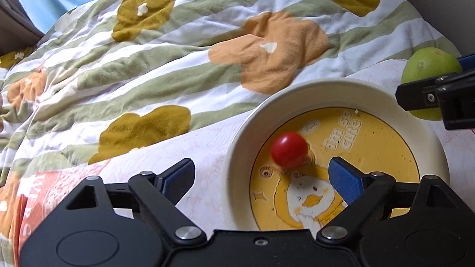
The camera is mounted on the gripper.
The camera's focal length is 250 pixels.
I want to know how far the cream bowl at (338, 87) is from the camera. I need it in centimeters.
The camera is 24 cm from the cream bowl at (338, 87).
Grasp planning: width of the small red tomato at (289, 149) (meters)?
Best guess: 0.03 m.
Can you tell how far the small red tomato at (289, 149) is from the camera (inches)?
Depth: 8 in.
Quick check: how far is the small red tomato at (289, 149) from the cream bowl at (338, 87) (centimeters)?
8 cm
